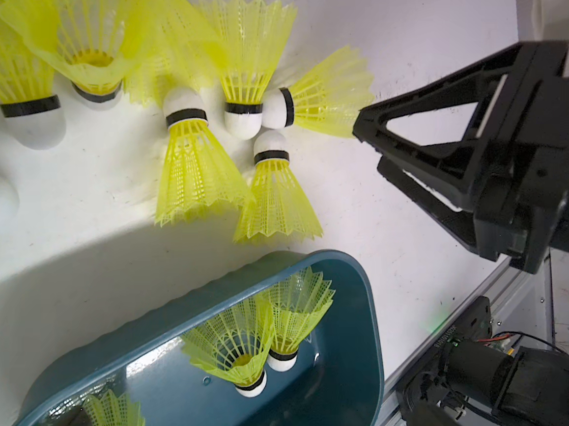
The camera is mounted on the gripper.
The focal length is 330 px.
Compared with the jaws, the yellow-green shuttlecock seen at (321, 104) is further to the right in the image.
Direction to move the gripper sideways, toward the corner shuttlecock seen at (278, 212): right.
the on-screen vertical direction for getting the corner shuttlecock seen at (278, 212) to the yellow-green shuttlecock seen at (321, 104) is up
